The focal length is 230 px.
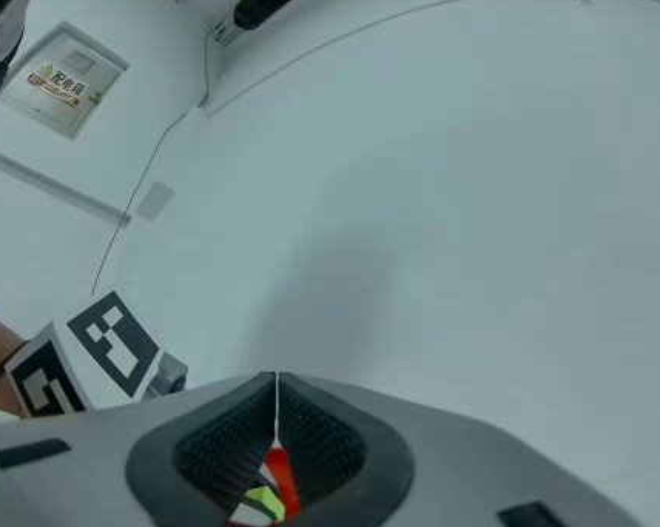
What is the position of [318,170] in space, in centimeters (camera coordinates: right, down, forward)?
(-2.1, -21.0, 50.3)

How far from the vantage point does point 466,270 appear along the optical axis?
327 millimetres

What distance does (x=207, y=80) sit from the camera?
41.75 inches

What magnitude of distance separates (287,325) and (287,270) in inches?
4.31

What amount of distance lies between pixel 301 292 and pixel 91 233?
3.054 feet

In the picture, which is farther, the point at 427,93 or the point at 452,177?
the point at 427,93

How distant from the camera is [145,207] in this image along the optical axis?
0.79 meters

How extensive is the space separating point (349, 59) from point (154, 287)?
3.306 feet

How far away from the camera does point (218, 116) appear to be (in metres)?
0.89

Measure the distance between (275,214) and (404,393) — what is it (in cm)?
43.0

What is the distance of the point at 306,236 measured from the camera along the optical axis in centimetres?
46.2

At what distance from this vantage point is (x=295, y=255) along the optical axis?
1.508ft

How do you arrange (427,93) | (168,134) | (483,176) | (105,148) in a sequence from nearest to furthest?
(483,176) → (427,93) → (105,148) → (168,134)

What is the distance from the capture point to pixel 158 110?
2.701 ft

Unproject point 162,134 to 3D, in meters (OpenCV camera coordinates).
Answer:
(-0.791, -0.640, 0.852)

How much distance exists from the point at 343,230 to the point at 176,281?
0.55 metres

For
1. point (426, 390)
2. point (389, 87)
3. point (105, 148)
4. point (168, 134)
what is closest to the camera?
point (426, 390)

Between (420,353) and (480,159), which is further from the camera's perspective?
(480,159)

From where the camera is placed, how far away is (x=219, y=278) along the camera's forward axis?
1.758 ft

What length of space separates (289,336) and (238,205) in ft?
1.28

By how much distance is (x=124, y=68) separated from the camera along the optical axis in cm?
65.1

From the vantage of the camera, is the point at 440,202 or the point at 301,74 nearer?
the point at 440,202

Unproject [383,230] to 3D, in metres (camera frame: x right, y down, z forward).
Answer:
(0.091, -0.056, 0.399)
